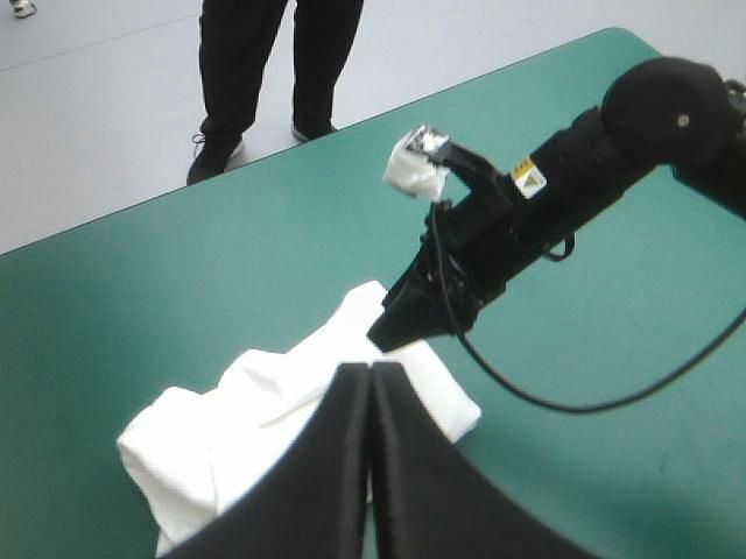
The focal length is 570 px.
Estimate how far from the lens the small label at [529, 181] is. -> 362 millimetres.
